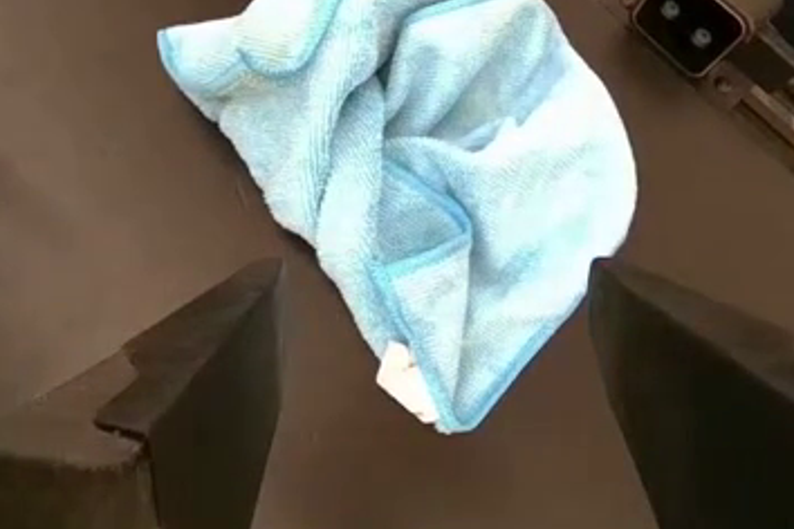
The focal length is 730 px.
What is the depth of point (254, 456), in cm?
8.8
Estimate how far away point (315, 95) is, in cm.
26.2
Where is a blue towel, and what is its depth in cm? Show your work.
Location: (404, 99)
Edge pixels: (300, 234), (571, 49)
Size in pixels = √((571 - 300)² + (234 - 49)²) = 328 px
Physical size ≈ 13.6 cm
Distance from the camera = focal length · physical size / size in pixels = 730 · 13.6 / 328 = 30.3 cm
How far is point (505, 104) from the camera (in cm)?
29.6
